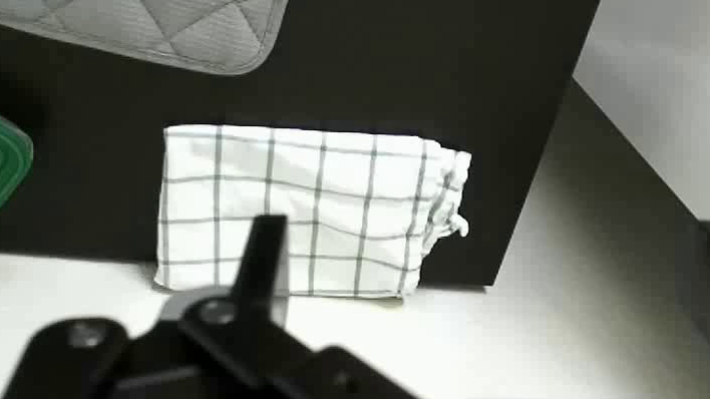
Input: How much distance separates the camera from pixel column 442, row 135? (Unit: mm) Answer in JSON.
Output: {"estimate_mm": 576}
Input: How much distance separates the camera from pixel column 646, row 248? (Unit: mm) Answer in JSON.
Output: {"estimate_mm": 777}
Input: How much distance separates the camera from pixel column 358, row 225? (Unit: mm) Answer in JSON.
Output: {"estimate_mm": 587}
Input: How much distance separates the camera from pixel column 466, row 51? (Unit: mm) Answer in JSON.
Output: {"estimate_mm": 536}
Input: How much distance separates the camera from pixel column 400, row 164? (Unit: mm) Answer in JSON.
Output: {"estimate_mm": 566}
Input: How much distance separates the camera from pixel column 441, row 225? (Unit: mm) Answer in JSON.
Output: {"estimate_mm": 607}
